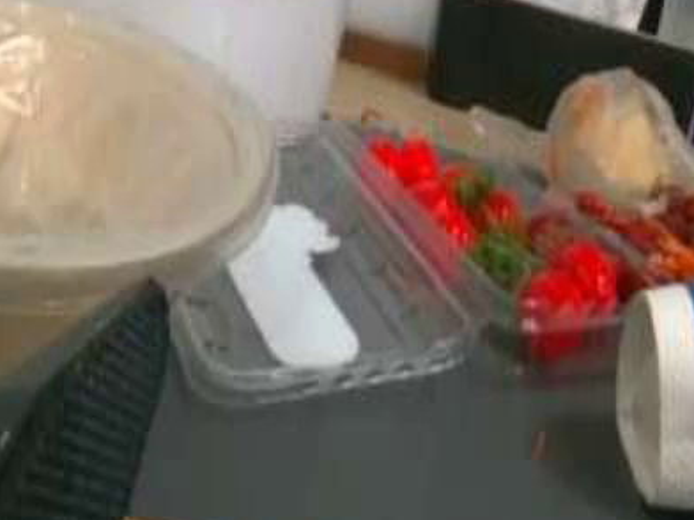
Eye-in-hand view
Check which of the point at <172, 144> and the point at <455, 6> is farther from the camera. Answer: point at <455, 6>
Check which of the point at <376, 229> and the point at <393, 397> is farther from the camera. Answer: point at <376, 229>
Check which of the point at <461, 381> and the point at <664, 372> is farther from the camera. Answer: point at <461, 381>
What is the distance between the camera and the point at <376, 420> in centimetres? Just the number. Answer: 29.2
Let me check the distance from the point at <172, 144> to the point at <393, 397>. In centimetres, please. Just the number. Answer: 10.1
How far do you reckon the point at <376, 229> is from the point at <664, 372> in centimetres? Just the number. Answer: 15.3
